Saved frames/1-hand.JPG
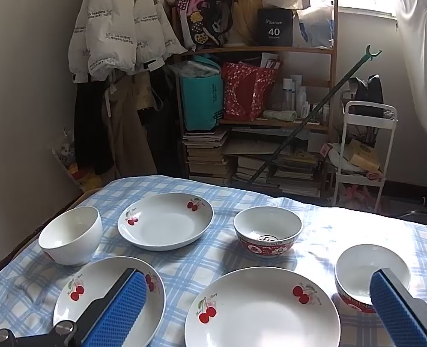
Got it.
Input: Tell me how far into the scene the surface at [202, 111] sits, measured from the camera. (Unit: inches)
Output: roughly 44.4 in
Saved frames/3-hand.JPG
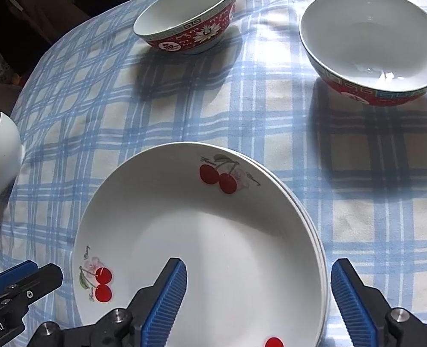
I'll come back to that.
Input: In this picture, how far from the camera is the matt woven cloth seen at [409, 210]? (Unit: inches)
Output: roughly 5.4 in
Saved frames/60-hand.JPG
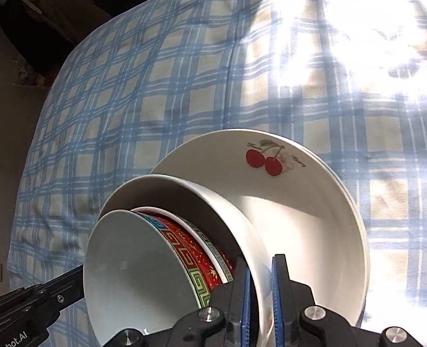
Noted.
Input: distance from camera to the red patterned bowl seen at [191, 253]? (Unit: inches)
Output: roughly 4.3 in
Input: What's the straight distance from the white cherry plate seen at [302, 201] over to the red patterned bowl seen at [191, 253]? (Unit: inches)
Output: roughly 3.7 in
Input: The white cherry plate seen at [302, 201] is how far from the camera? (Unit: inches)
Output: roughly 6.7 in
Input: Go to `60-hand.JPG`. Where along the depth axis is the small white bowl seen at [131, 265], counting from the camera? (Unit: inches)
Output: roughly 5.7 in
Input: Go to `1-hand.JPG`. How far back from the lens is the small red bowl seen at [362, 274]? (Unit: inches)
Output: roughly 12.7 in
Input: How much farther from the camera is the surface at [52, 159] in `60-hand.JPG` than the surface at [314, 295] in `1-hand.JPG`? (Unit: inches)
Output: 2.9 in
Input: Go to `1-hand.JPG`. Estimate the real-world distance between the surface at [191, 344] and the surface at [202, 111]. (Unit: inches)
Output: roughly 38.7 in
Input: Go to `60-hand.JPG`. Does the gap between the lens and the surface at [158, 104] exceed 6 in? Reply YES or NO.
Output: YES
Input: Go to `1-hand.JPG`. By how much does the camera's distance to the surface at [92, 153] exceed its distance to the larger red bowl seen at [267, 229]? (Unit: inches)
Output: roughly 28.0 in
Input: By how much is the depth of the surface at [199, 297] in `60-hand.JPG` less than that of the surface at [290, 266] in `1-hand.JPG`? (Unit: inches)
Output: 11.0 in
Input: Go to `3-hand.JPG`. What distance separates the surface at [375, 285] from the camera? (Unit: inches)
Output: roughly 5.2 in
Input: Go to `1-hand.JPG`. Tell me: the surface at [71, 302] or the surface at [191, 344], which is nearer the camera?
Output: the surface at [191, 344]
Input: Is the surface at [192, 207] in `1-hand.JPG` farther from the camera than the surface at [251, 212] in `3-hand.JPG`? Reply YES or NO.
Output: YES
